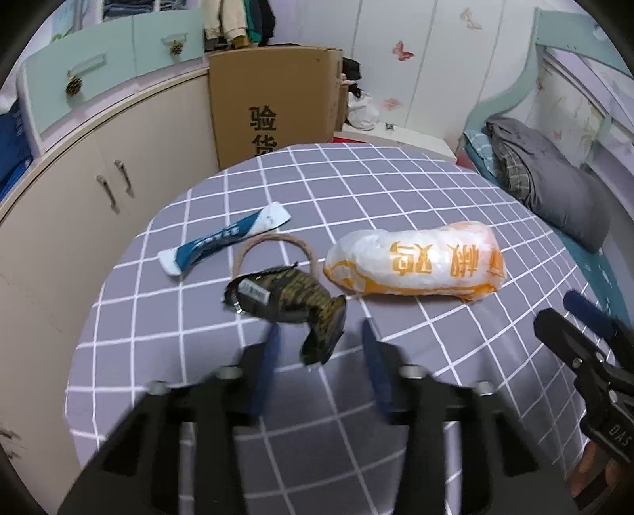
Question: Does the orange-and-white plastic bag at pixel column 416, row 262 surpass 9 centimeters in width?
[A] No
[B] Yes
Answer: [A]

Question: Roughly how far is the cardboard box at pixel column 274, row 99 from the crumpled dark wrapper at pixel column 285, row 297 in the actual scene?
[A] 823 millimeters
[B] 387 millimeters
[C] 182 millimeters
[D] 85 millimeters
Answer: [A]

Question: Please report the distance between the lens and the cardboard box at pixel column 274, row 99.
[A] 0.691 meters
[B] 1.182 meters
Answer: [A]

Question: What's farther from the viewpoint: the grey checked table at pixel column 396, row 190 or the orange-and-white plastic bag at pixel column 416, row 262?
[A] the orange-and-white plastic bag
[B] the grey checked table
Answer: [B]

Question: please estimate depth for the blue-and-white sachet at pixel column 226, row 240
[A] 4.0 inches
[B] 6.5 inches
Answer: [B]

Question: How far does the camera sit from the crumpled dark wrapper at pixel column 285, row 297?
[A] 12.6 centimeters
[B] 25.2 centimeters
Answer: [A]

